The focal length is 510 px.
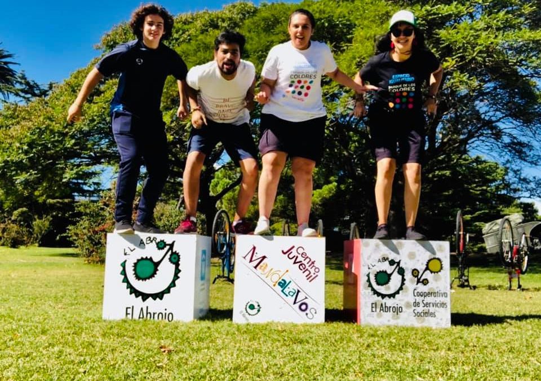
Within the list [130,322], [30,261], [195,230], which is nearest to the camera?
[130,322]

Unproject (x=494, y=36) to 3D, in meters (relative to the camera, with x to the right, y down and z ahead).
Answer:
(5.10, -3.49, 11.62)

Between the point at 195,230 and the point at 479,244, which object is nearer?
the point at 195,230

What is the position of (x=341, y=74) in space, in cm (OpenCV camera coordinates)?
(58, -96, 422)

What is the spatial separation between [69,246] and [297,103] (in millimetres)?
26206

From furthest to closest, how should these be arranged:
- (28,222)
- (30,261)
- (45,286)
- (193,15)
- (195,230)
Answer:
1. (28,222)
2. (193,15)
3. (30,261)
4. (45,286)
5. (195,230)

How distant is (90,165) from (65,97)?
2285 mm

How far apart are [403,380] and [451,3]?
1334 cm

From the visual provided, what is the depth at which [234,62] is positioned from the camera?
405cm

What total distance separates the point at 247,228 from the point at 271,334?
1423 mm

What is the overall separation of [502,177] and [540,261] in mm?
3549

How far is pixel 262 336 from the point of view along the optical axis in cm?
307

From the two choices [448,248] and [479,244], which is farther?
[479,244]

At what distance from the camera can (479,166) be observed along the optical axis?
70.6 feet

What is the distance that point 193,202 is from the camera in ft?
13.9

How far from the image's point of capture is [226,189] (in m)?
17.6

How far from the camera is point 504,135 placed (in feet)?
48.5

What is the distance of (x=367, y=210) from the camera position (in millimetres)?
17219

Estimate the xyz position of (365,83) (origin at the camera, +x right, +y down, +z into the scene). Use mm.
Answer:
(808, -911, 4340)

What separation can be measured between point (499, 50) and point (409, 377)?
11406 millimetres

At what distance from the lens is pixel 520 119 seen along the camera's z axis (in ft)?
46.1

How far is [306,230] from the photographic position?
3.95 metres
